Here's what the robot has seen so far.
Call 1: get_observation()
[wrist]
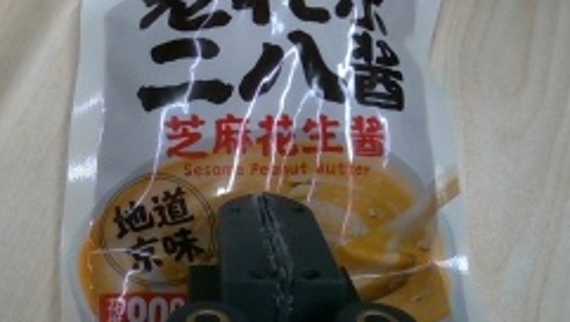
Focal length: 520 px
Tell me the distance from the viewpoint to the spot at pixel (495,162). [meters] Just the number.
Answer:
0.138
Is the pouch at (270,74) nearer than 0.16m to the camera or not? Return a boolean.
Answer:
true
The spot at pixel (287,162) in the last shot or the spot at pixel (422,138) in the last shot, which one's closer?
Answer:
spot at pixel (287,162) in the last shot
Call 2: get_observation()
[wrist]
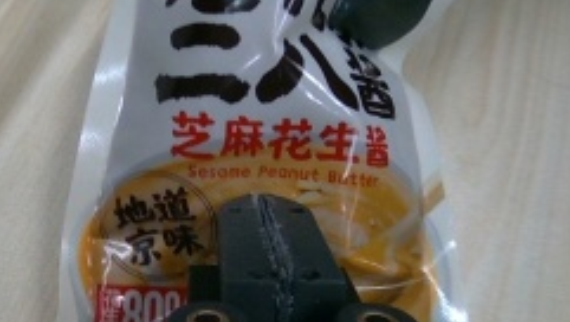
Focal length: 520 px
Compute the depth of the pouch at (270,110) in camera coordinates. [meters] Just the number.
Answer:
0.095
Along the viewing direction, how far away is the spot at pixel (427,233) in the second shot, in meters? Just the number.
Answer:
0.100
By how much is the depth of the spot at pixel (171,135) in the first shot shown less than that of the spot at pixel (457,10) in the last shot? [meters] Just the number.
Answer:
0.076
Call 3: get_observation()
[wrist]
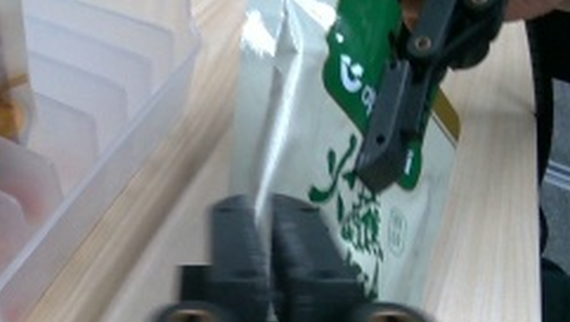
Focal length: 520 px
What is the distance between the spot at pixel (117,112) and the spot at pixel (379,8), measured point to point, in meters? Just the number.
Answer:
0.143
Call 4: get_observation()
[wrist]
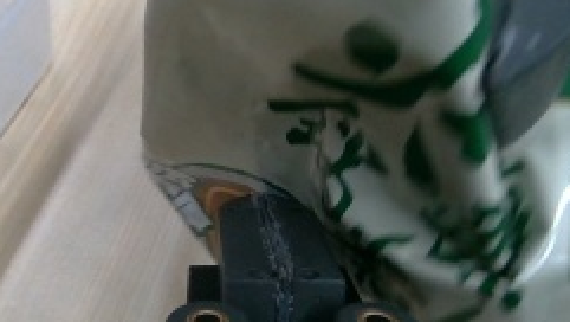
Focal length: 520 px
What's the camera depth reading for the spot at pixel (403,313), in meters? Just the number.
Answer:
0.076
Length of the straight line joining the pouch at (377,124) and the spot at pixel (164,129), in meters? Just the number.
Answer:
0.044
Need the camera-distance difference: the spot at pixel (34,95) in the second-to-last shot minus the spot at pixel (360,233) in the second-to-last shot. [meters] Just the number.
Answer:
0.038
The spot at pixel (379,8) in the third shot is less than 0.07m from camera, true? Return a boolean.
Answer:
false
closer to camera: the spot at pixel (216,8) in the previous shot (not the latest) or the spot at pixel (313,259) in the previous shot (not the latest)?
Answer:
spot at pixel (313,259) in the previous shot (not the latest)
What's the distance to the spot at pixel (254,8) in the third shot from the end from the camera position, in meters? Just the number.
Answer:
0.099
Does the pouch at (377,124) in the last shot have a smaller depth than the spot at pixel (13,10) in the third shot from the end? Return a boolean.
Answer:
true
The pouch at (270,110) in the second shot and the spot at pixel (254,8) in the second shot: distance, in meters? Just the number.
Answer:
0.020
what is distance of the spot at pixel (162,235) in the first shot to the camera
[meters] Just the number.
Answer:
0.097
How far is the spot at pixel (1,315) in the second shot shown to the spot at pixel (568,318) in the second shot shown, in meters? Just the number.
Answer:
0.139
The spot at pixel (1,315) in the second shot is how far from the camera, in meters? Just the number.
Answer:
0.102
